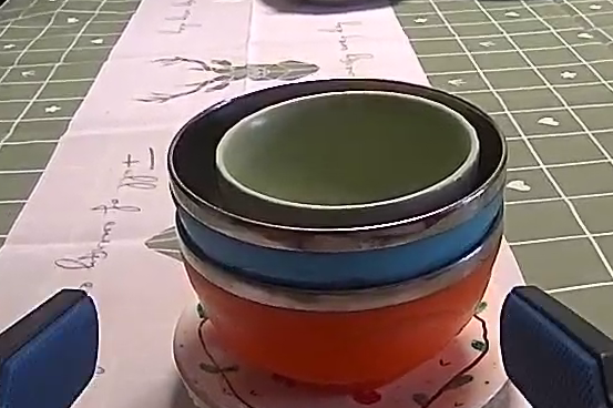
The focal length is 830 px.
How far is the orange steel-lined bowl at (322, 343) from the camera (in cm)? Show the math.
Physical size ≈ 10.1 cm
Edge pixels: (208, 317), (478, 307)
Size in the image = √((478 - 208)² + (317 - 307)²) = 270 px
Depth = focal length × physical size / size in the image = 830 × 10.1 / 270 = 31.0 cm
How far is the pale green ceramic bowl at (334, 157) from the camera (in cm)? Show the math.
Physical size ≈ 9.6 cm
Edge pixels: (224, 179), (475, 131)
Size in the image = √((475 - 224)² + (179 - 131)²) = 256 px
Depth = focal length × physical size / size in the image = 830 × 9.6 / 256 = 31.1 cm
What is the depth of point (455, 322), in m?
0.30
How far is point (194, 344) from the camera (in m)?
0.34
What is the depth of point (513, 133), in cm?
58.3
